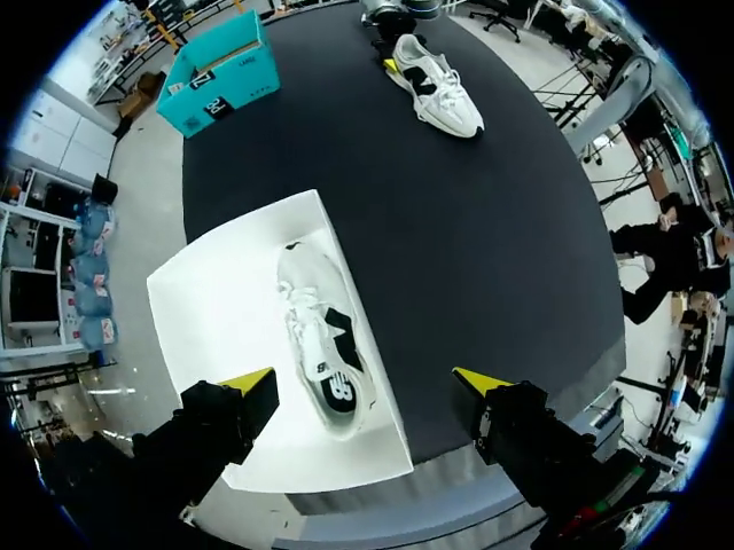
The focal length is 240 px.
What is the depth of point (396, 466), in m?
0.26
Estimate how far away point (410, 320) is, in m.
0.39
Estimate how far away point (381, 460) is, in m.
0.28
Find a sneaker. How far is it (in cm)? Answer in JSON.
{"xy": [312, 289], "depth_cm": 32.4}
